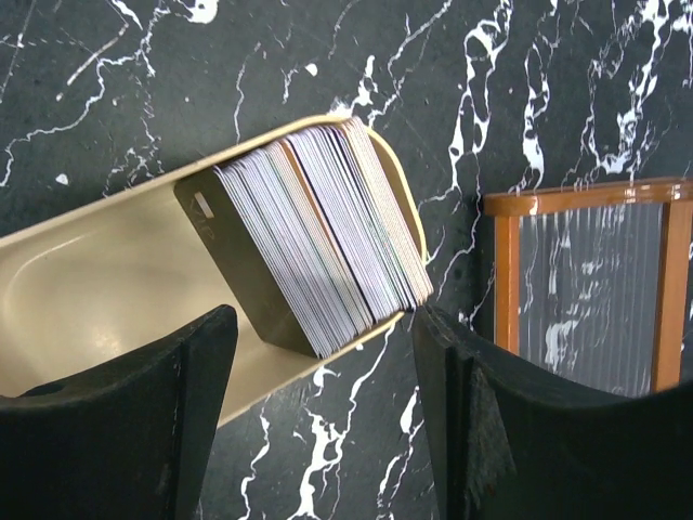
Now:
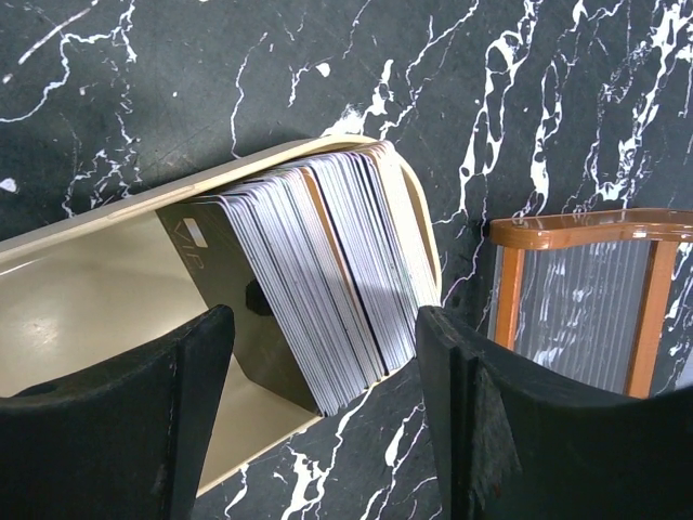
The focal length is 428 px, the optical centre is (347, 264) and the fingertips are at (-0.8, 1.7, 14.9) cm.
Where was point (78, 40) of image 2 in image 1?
[110, 63]
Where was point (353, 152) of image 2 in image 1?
[325, 126]
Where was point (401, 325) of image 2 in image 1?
[383, 276]
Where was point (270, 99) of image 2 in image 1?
[266, 98]
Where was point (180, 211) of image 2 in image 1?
[191, 189]
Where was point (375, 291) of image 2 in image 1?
[355, 245]
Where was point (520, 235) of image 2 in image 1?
[509, 203]
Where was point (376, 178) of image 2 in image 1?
[346, 146]
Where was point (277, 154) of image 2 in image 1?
[265, 135]
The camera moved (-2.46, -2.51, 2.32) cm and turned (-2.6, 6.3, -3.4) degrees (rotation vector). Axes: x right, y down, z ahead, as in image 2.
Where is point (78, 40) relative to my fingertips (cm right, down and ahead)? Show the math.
In image 1: (110, 63)
Lens distortion: small
Corrected for the turn = (110, 63) rotated by (2.6, -6.3, 3.4) degrees = (52, 7)
Parallax in y = 7 - 40 = -33 px
Pixels from centre = 7 - 264 = -257 px
Depth = (focal length * move down - pixels from centre * move ahead) / parallax = (428 * (-2.51) - (-257) * 2.32) / (-33) = (-1074.28 - (-596.24)) / (-33) = -478.04 / (-33) = 14.5 cm
Right of the camera ≈ -9.3 cm
Down from the camera ≈ -7.7 cm
From the fingertips = (right, down, depth) - fingertips = (-9.3, -7.7, 14.5) - (-0.8, 1.7, 14.9) = (-8.5, -9.4, -0.4) cm
Between the fingers? no
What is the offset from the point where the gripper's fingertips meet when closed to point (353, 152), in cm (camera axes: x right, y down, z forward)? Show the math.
In image 1: (325, 126)
Lens distortion: small
Corrected for the turn = (325, 126) rotated by (2.6, -6.3, 3.4) degrees = (286, 100)
Parallax in x = 286 - 353 = -67 px
Pixels from centre = 286 - 347 = -61 px
Depth = (focal length * move right - pixels from centre * move ahead) / parallax = (428 * (-2.46) - (-61) * 2.32) / (-67) = (-1052.88 - (-141.52)) / (-67) = -911.36 / (-67) = 13.6 cm
Right of the camera = (x - centre x) * depth / focal length = (353 - 347) * 13.6 / 428 = 0.2 cm
Down from the camera = (y - centre y) * depth / focal length = (152 - 264) * 13.6 / 428 = -3.6 cm
From the fingertips = (right, down, depth) - fingertips = (0.2, -3.6, 13.6) - (-0.8, 1.7, 14.9) = (1.0, -5.3, -1.3) cm
Between the fingers? no
